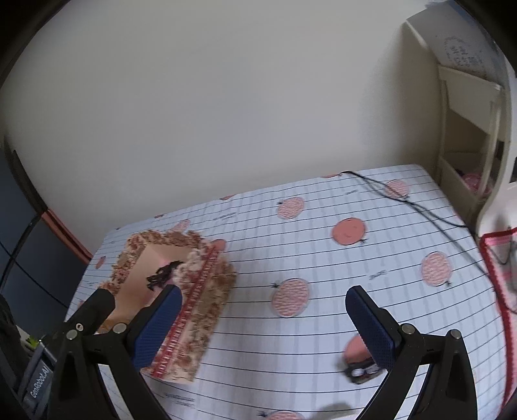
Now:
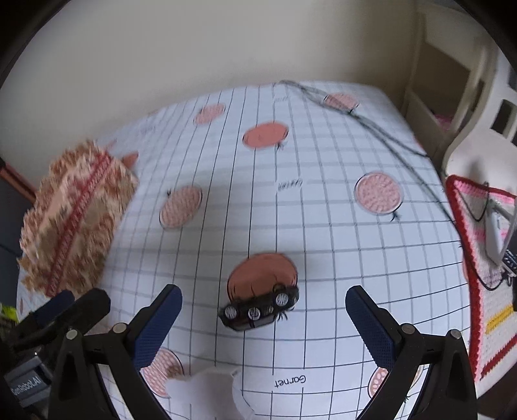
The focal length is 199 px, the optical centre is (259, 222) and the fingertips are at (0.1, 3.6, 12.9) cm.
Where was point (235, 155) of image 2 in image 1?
[329, 252]
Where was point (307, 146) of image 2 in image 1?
[383, 238]
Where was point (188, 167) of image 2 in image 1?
[289, 261]
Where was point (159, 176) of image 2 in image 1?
[259, 267]
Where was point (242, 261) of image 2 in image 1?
[352, 336]
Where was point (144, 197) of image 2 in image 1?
[248, 287]
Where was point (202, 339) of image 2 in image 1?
[325, 397]
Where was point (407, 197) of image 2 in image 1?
[455, 267]
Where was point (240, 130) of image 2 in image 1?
[326, 227]
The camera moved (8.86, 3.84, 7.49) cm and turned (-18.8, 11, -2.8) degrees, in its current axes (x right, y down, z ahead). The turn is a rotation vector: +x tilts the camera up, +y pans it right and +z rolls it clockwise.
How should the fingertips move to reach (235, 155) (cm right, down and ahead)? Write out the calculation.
In image 1: (329, 252)
Lens distortion: too large to triangulate
Estimated depth ≈ 25.9 cm
Right of the camera ≈ -3.3 cm
Down from the camera ≈ -9.0 cm
From the fingertips = (right, down, depth) - fingertips = (-3.3, -9.0, 25.9) - (0.1, 3.6, 12.9) = (-3.4, -12.6, 13.0) cm
Between the fingers? no
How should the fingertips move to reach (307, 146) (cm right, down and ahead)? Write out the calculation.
In image 1: (383, 238)
Lens distortion: too large to triangulate
Estimated depth ≈ 24.2 cm
Right of the camera ≈ 6.3 cm
Down from the camera ≈ -10.0 cm
From the fingertips = (right, down, depth) - fingertips = (6.3, -10.0, 24.2) - (0.1, 3.6, 12.9) = (6.2, -13.6, 11.3) cm
Between the fingers? no
